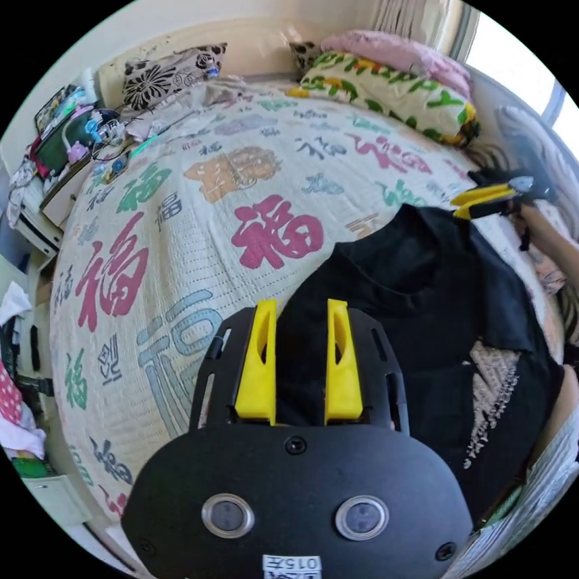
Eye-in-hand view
[request] Depth order question: does the spot at (x=378, y=146) come after the spot at (x=369, y=209) going away from the camera? (Y/N)
[reply] Y.
[request] delta depth the spot at (x=319, y=189) vs the spot at (x=409, y=297) (centimeters)?
[reply] 8.8
[request] ok so the spot at (x=204, y=227) and the spot at (x=433, y=169), which one is further away from the camera in this shot
[reply] spot at (x=433, y=169)
[request] Can you tell how far the spot at (x=463, y=290) is from the camera (centimeters)?
[reply] 19.9
[request] how far the spot at (x=204, y=227) from the spot at (x=409, y=297)
(in centimeters)
[reply] 29.9
